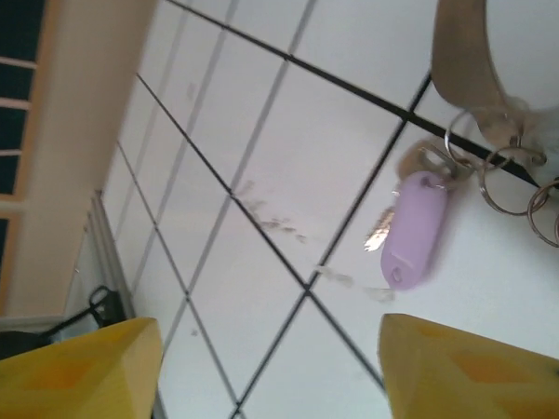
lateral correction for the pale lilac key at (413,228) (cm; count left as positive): -6.0
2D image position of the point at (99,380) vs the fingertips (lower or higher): lower
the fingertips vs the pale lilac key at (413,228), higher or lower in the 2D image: lower
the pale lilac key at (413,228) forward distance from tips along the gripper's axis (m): 0.062
